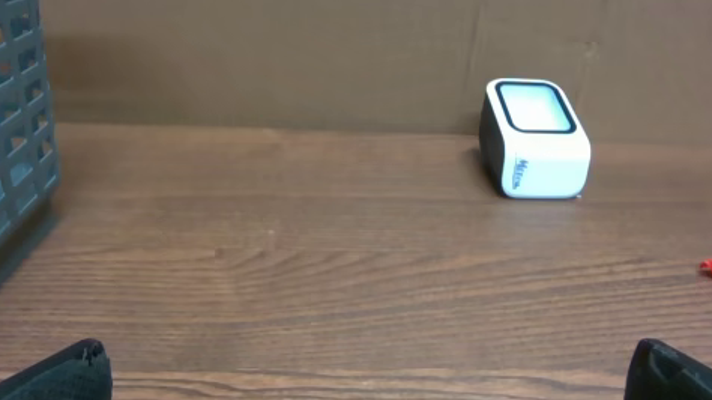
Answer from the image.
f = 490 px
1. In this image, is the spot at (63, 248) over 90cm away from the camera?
No.
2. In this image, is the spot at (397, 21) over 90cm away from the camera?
No.
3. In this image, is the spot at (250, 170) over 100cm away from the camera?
No.
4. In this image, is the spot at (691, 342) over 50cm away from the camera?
No.
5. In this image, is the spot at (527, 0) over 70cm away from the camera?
No.
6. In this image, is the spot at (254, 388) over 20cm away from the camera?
Yes.
